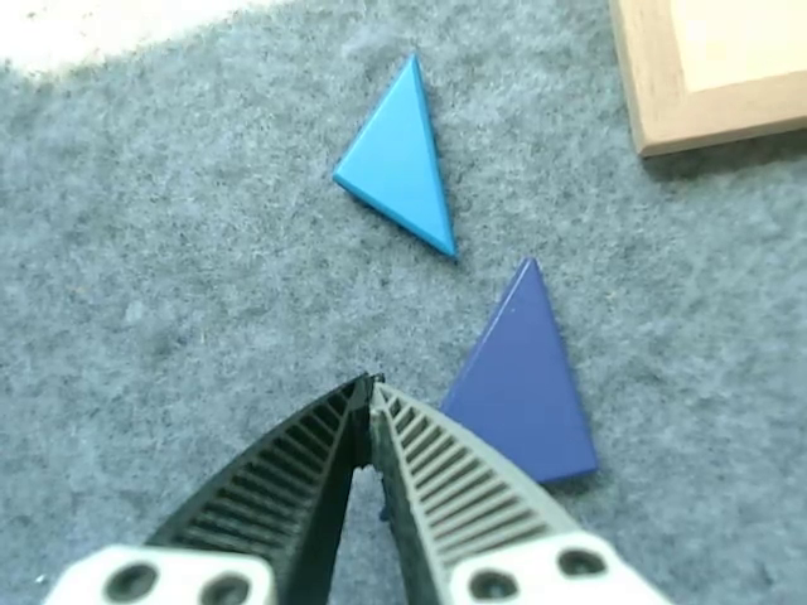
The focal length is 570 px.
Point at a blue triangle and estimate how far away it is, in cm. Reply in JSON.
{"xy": [387, 169], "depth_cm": 12.8}
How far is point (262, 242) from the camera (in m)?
0.14
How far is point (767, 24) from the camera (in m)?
0.12
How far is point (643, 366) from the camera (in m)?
0.12
